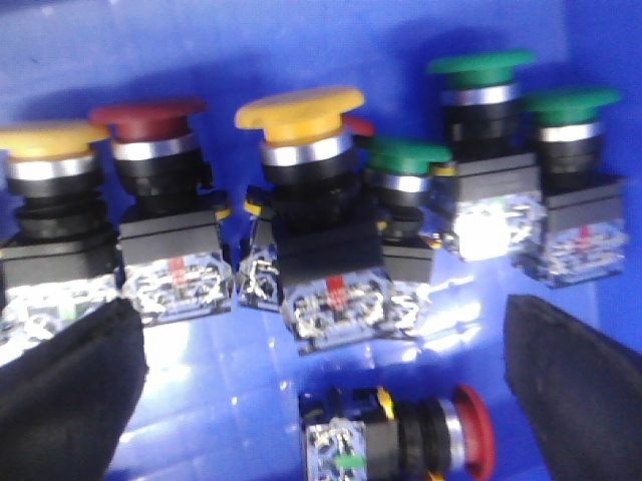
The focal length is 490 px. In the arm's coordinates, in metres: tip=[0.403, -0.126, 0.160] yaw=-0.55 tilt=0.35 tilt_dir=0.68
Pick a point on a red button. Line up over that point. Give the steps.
Red button: at (405, 438)
Going straight down, the gripper lands at: (300, 319)
Error right in the picture ≈ 0.050 m
Error up in the picture ≈ -0.059 m
Picture right, in the arm's axes = (cos(yaw), sin(yaw)) = (cos(-0.55), sin(-0.55)) = (0.853, -0.523)
Picture up, in the arm's axes = (-sin(yaw), cos(yaw)) = (0.523, 0.853)
Move = error right · picture right + error up · picture up = 0.050 · (0.853, -0.523) + (-0.059) · (0.523, 0.853) = (0.012, -0.076) m
New position = tip + move = (0.403, -0.126) + (0.012, -0.076) = (0.415, -0.202) m
Length of the move = √(0.012² + (-0.076)²) = 0.077 m
Lined up to begin with (within 0.02 m)? 0.077 ≥ 0.02, so no
